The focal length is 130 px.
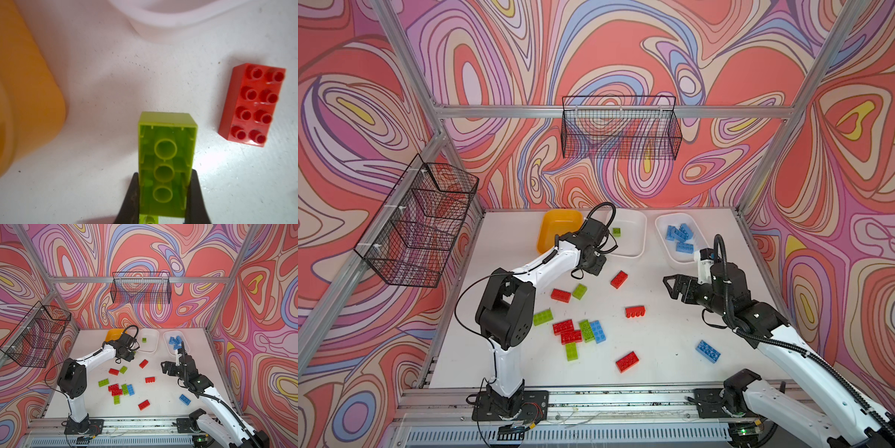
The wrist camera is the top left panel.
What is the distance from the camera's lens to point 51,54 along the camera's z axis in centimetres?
13.7

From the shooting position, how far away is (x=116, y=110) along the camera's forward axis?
0.139 meters

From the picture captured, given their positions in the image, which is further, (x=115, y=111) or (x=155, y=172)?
(x=115, y=111)

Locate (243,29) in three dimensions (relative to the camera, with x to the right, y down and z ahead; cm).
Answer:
(8.8, -7.1, 11.7)

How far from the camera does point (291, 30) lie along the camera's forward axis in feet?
0.374

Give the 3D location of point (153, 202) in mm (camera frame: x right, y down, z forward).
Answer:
(3, 59, 87)

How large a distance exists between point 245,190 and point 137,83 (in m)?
0.160

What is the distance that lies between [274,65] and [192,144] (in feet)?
0.396

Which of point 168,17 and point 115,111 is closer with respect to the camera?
point 168,17

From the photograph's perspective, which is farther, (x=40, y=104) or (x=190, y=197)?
(x=40, y=104)

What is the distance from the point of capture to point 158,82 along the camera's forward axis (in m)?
0.131

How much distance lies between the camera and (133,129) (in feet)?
0.461

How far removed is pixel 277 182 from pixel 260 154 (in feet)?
0.113

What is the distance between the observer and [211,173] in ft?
0.457

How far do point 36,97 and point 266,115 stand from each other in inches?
7.57

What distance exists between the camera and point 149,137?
0.081m

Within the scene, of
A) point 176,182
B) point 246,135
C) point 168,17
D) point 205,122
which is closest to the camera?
point 168,17

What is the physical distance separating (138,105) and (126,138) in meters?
0.039

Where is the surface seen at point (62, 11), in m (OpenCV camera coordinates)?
(-0.091, -0.099, 0.128)

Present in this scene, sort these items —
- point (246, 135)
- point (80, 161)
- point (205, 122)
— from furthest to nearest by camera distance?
point (80, 161)
point (205, 122)
point (246, 135)

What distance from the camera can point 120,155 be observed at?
146 millimetres

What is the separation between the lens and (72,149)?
15.1cm

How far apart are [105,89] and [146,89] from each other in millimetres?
46
